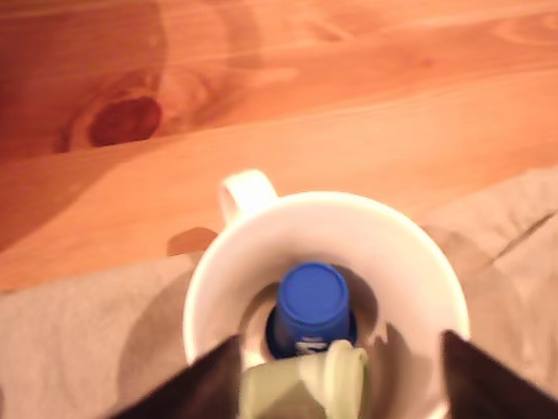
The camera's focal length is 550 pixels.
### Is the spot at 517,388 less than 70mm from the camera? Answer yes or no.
no

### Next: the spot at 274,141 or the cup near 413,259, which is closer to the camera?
cup near 413,259

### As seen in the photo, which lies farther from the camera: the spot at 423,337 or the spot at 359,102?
spot at 359,102

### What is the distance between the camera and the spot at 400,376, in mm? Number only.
185

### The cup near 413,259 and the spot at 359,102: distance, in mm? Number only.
146

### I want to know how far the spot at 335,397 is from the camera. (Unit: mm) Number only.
152

